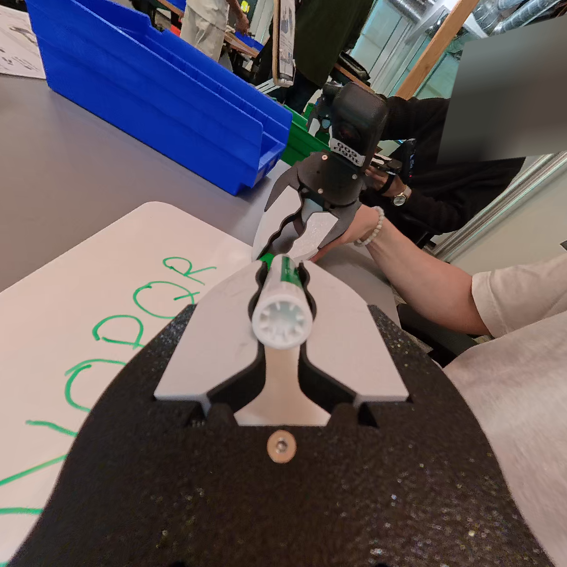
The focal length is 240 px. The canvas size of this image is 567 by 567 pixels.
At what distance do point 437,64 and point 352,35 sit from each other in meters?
4.821

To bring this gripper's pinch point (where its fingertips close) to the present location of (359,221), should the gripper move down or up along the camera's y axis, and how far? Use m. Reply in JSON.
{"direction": "up", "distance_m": 0.072}

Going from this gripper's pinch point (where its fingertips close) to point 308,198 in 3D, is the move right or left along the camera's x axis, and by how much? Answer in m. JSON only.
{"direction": "right", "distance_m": 0.030}

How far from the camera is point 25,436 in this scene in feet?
0.350

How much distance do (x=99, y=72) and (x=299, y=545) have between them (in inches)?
16.89

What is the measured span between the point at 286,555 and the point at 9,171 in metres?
0.306

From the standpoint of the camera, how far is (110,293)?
0.167 metres

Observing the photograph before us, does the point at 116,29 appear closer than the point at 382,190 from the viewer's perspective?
Yes

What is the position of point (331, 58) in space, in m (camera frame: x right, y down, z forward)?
(0.288, -1.348, 1.427)

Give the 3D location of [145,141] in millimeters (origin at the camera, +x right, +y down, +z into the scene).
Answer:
(-185, -191, 319)

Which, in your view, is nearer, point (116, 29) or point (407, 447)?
point (407, 447)

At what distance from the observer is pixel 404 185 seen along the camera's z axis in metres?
0.815

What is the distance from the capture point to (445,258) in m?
3.582

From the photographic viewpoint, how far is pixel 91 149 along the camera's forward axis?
0.858 ft

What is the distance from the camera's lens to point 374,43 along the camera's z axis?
16.289ft

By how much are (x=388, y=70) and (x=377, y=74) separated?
221 millimetres

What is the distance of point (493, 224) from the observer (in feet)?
10.234

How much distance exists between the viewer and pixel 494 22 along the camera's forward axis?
3.150 m

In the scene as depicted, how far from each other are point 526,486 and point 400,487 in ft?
0.810

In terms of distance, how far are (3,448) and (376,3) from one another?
24.725ft

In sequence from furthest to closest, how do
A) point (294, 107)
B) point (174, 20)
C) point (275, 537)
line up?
1. point (174, 20)
2. point (294, 107)
3. point (275, 537)

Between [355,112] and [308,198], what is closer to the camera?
[355,112]

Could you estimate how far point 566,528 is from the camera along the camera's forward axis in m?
0.159

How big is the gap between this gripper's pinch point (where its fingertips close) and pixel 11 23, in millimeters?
625

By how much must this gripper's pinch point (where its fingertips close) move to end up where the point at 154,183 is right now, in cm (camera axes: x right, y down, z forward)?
(-14.8, -10.5, 13.2)

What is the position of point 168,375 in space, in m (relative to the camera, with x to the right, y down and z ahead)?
(-0.032, 0.026, 0.067)

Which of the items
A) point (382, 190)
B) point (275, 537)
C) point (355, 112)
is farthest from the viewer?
point (382, 190)
